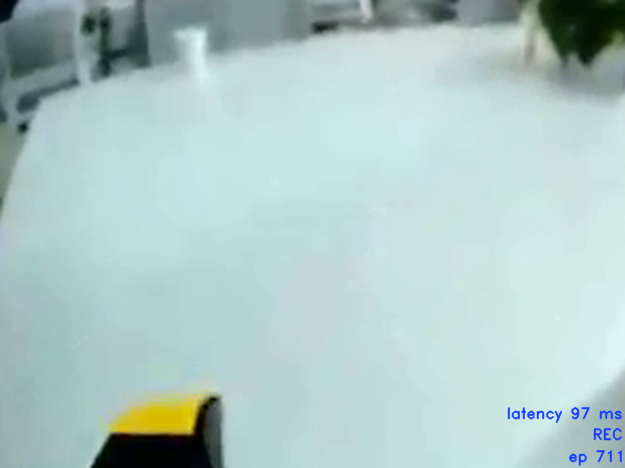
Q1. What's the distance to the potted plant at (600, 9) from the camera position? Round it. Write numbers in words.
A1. Sixty-three centimetres

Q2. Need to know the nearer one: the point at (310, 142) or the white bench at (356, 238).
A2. The white bench at (356, 238)

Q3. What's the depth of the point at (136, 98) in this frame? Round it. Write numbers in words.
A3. Seventy-nine centimetres

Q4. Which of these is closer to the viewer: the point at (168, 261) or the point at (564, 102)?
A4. The point at (168, 261)

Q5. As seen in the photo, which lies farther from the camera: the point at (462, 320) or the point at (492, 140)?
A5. The point at (492, 140)

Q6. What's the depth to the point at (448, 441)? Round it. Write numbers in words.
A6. Twenty-three centimetres

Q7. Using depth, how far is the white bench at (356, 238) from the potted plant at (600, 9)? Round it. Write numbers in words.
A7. Sixty-seven centimetres

